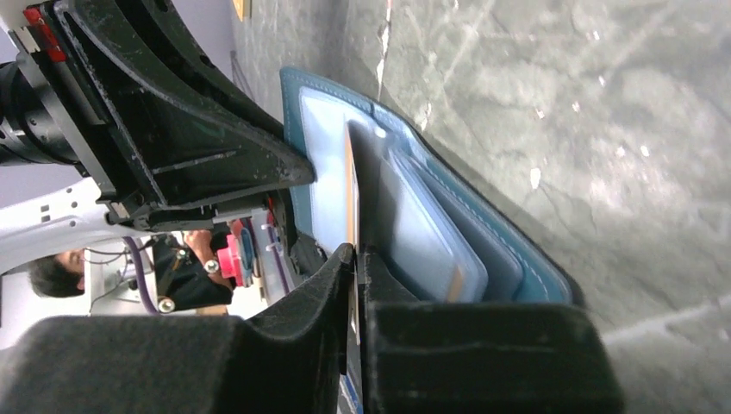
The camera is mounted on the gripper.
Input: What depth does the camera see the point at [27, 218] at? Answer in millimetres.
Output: 351
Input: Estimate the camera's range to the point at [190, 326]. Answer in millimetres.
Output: 34
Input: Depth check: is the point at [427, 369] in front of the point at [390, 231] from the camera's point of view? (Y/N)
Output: Y
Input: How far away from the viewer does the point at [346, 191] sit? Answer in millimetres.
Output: 175
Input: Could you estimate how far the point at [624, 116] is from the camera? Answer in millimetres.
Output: 67
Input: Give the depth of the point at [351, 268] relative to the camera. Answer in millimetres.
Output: 132
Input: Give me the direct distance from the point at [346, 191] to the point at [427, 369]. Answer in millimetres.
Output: 146
